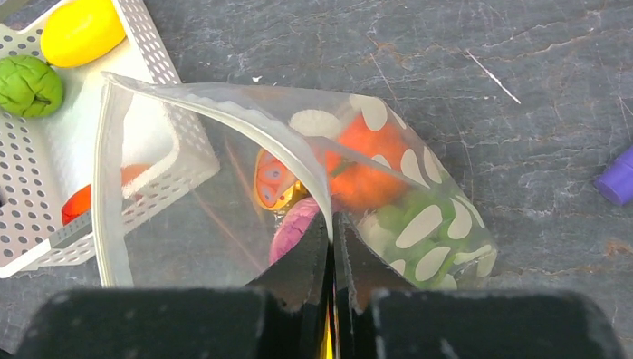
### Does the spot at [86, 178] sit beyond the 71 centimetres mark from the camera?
No.

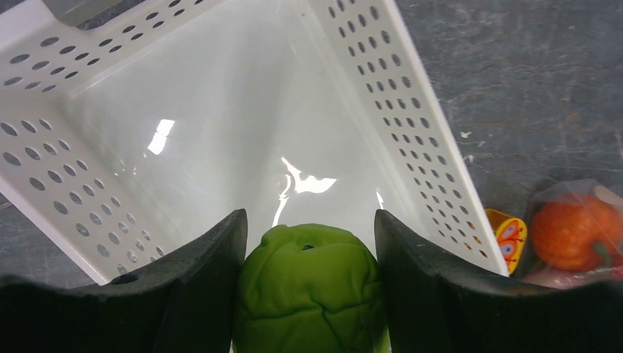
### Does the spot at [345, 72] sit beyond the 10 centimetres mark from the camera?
Yes.

